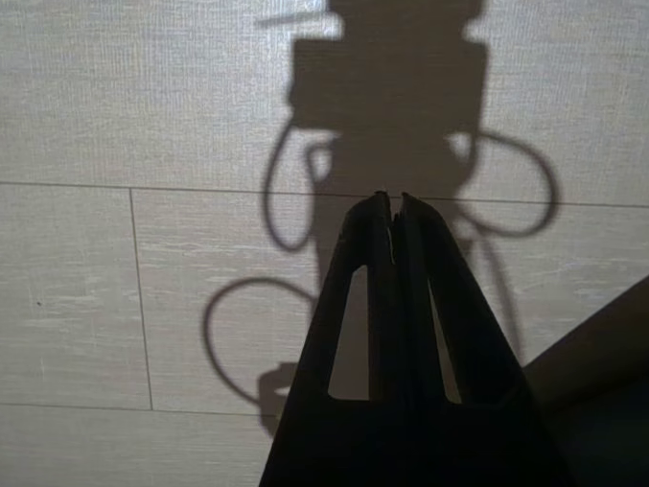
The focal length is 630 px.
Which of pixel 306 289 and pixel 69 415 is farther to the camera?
pixel 69 415

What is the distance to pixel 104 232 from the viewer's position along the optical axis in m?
0.464

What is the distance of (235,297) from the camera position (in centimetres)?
48.0

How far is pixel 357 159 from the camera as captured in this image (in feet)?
1.432

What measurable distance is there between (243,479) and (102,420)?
13.2 centimetres

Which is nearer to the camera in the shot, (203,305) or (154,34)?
(154,34)

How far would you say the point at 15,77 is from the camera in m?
0.424

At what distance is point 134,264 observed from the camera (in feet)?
1.551

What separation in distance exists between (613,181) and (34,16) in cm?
40.9

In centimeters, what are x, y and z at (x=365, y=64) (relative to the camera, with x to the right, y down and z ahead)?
(2.7, -11.9, 41.2)

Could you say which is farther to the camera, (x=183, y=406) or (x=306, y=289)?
(x=183, y=406)

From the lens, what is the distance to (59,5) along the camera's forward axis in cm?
40.6

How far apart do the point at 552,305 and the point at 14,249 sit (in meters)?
0.412

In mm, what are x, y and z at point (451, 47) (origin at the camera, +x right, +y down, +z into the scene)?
(83, -129, 406)

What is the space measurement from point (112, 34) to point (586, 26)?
0.309 meters

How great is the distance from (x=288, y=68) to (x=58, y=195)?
0.192 metres

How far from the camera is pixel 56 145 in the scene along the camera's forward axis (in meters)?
0.442

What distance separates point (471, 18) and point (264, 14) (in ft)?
0.440

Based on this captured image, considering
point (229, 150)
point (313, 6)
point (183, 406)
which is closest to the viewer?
point (313, 6)

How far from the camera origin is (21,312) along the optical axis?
494mm

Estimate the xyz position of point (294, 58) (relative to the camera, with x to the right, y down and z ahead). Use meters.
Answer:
(-0.020, -0.123, 0.413)

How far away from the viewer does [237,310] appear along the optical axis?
48.4 cm

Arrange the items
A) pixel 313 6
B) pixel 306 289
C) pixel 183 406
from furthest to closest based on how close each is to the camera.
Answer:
pixel 183 406 > pixel 306 289 > pixel 313 6
